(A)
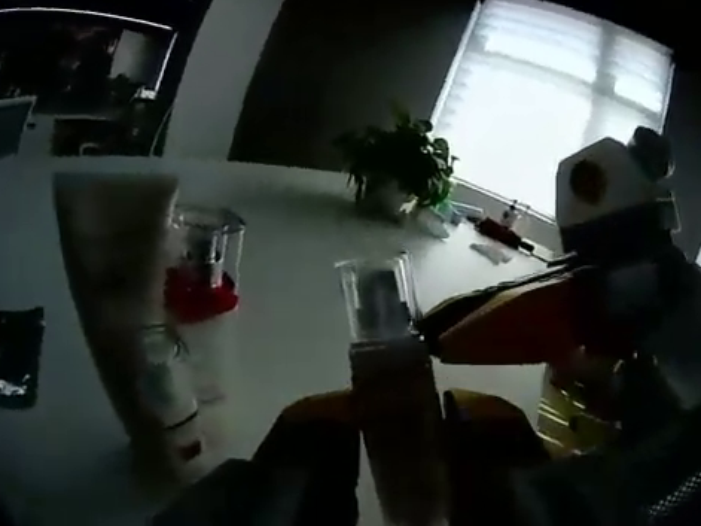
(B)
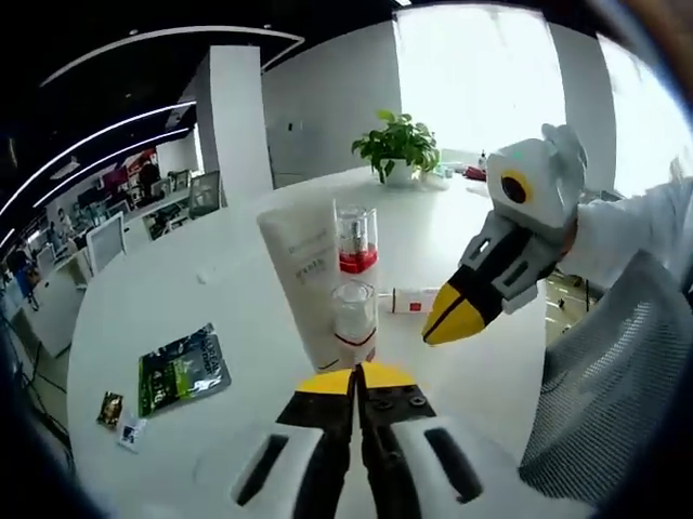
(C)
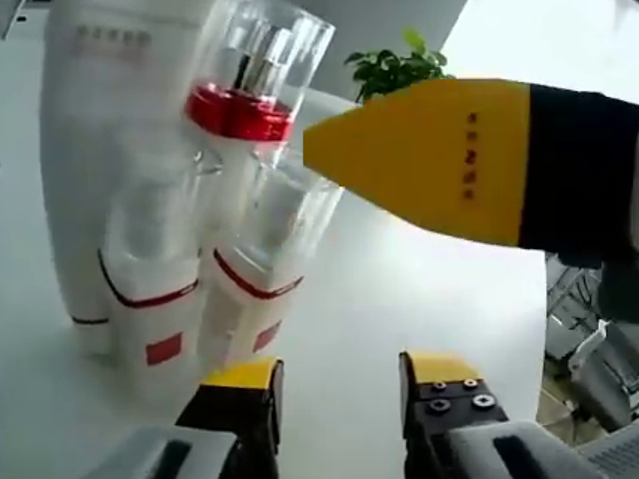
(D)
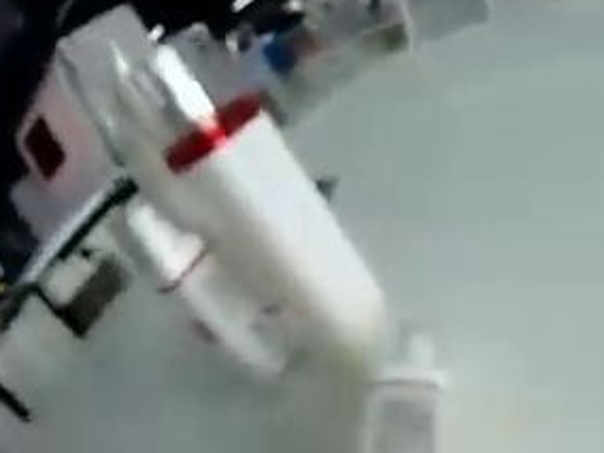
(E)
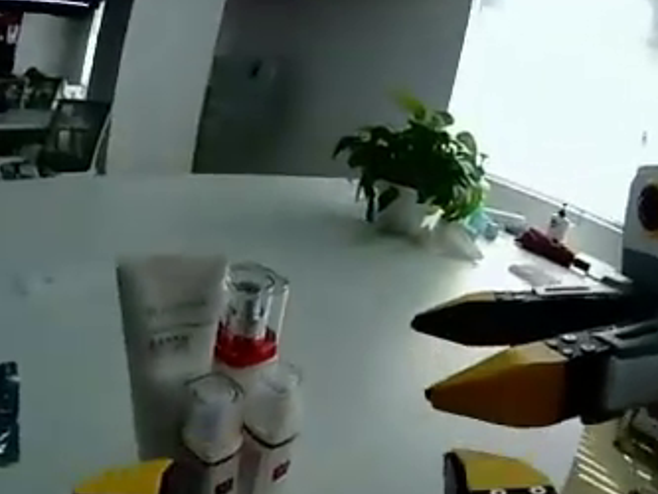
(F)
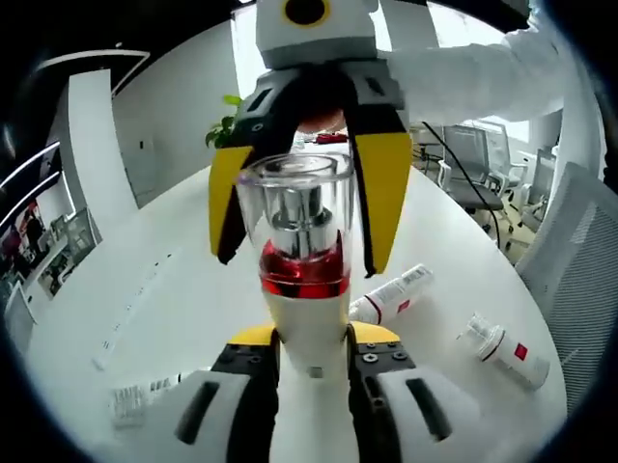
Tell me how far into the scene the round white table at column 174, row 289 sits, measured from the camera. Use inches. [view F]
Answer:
Somewhere near 9.8 inches.
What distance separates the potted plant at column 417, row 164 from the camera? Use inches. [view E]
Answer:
Somewhere near 39.3 inches.
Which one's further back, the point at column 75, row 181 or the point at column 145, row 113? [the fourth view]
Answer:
The point at column 75, row 181 lies farther out.
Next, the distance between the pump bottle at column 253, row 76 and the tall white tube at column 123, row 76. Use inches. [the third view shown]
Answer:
I get 1.8 inches.
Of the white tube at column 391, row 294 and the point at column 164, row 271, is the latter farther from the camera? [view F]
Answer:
Yes.
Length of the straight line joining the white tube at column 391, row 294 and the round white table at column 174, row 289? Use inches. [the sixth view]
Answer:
Straight line: 11.7 inches.
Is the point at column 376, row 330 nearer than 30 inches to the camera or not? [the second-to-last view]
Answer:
Yes.
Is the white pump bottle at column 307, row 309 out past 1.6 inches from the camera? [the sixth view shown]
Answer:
Yes.
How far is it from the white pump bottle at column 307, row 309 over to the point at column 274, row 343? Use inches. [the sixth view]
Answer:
I'd say 1.5 inches.
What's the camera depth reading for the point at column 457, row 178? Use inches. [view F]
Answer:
It's 54.4 inches away.
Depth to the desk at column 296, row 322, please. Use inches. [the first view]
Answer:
The depth is 14.5 inches.
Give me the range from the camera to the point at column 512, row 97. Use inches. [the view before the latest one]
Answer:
Roughly 87.7 inches from the viewpoint.
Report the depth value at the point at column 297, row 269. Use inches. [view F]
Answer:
2.5 inches, roughly.
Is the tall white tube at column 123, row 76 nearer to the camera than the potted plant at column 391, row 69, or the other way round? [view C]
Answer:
That's the tall white tube.
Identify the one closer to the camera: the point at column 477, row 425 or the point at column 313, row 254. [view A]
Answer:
The point at column 477, row 425, by the look of it.
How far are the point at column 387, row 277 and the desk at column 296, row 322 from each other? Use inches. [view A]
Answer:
About 11.3 inches, straight-line.
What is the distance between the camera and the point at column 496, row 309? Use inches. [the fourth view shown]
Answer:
7.2 inches from the camera.
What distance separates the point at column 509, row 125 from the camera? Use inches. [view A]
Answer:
The depth is 78.0 inches.
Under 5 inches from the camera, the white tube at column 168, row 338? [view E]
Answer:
No.
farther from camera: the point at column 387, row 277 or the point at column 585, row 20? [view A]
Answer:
That would be the point at column 585, row 20.
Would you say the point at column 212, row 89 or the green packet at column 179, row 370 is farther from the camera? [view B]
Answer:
The point at column 212, row 89, by depth.
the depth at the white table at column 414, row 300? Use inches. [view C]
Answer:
Roughly 11.1 inches.
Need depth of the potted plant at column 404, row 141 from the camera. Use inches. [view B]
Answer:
It's roughly 33.4 inches from the lens.
